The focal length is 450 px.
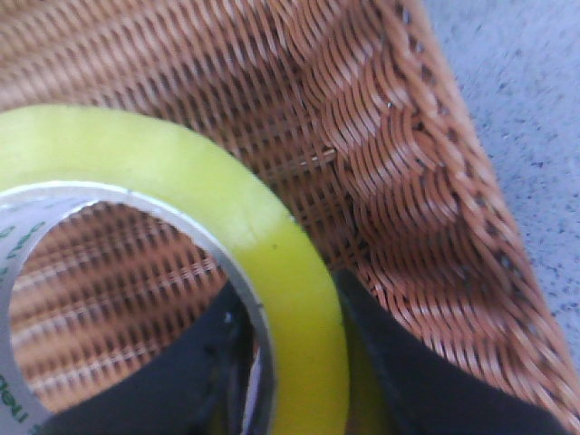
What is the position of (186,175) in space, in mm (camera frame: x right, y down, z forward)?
(-21, -5, 88)

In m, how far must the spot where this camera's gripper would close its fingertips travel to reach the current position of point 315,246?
0.077

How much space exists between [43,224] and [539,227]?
0.659 ft

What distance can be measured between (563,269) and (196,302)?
16.6cm

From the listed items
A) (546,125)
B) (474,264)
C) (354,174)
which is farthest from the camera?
(546,125)

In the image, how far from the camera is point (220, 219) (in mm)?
89

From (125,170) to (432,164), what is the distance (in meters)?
0.104

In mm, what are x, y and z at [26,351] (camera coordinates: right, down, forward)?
(-113, 65, 194)

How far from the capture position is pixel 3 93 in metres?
0.196

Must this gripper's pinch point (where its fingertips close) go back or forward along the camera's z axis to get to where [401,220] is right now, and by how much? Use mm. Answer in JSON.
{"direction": "forward", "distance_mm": 54}

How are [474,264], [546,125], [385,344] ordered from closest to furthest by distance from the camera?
[385,344] → [474,264] → [546,125]

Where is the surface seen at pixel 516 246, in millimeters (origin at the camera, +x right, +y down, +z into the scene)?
(69, 14, 137)

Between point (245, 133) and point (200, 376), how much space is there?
139 millimetres

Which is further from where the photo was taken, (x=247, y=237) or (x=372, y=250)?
(x=372, y=250)

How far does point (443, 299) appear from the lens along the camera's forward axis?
0.554 feet

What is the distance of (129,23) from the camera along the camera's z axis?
196mm

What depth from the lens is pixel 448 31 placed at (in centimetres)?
20.9

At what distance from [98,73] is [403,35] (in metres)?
0.131

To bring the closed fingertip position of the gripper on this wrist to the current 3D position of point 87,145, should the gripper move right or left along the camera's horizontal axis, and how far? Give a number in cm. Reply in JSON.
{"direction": "left", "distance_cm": 3.9}

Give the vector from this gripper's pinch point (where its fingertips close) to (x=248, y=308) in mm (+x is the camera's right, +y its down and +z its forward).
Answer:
(-8, -11, -25)

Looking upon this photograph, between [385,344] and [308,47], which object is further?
[308,47]

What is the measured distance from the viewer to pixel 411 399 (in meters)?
0.058

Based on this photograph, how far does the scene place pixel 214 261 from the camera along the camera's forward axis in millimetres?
194

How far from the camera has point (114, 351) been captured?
0.636 feet

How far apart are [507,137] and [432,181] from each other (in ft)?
0.256

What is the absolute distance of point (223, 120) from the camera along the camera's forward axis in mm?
195
